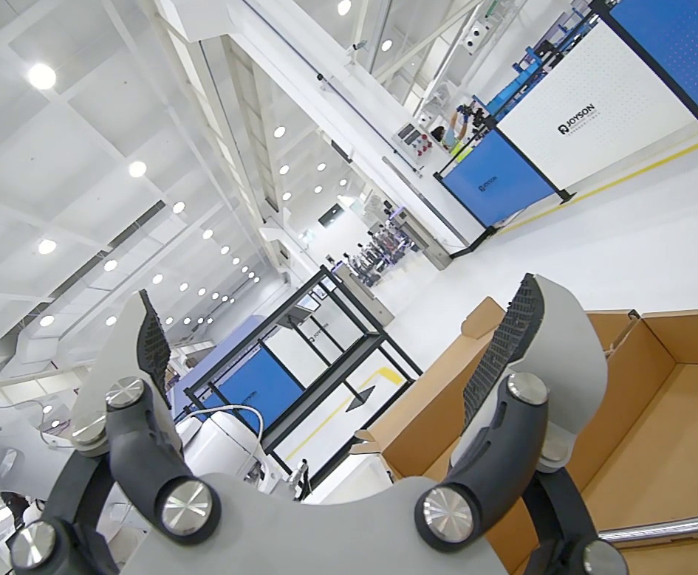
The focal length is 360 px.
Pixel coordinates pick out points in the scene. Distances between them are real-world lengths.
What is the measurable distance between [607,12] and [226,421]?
9.124 ft

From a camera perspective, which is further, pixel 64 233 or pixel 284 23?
pixel 64 233

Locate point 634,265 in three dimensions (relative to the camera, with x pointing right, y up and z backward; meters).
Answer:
(1.310, 0.094, -1.673)

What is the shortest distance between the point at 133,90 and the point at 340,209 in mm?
3158

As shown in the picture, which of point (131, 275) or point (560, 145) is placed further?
point (131, 275)

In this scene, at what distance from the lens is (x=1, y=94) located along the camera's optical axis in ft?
7.362

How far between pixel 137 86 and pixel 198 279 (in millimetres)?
3171

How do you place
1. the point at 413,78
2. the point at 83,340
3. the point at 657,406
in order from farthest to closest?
1. the point at 413,78
2. the point at 83,340
3. the point at 657,406

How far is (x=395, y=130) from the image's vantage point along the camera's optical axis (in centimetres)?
312.4

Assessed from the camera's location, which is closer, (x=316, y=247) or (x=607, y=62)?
(x=607, y=62)

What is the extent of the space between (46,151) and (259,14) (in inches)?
85.08

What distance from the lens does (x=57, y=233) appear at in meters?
3.494

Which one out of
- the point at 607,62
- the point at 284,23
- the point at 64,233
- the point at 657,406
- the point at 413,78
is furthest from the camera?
the point at 413,78

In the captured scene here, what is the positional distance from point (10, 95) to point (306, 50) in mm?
2212

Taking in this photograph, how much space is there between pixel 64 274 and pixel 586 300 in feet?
16.761

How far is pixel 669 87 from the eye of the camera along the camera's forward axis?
1962mm

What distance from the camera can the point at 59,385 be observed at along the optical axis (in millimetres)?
4648

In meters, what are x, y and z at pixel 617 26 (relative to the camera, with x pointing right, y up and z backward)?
(1.522, 1.467, -1.913)

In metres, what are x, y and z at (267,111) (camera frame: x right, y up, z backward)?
(-1.029, 2.039, -4.000)

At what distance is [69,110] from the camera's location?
2.695m

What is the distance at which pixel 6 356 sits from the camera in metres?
4.102

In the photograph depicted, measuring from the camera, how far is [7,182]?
8.923ft

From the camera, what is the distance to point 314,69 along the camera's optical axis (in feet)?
9.354
